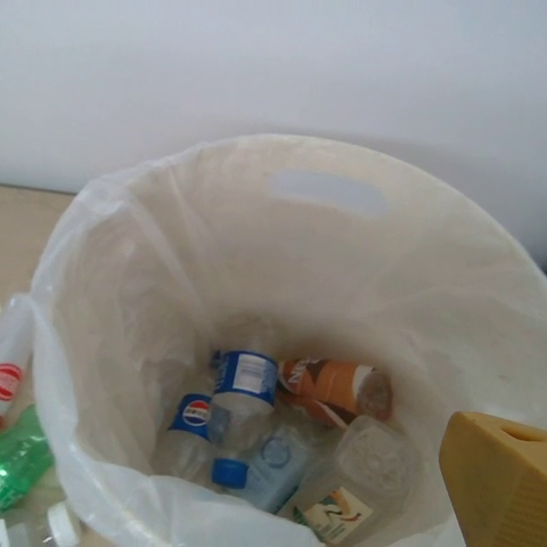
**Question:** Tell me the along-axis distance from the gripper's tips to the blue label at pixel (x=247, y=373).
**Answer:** It's 25.6 centimeters.

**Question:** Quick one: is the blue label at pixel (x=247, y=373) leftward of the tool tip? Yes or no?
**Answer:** no

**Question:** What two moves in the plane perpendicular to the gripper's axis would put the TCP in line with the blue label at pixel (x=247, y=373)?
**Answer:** You'd move 2.7 centimeters right and 19.6 centimeters down.

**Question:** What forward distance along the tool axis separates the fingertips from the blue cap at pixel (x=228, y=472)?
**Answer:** Roughly 19.2 centimeters.

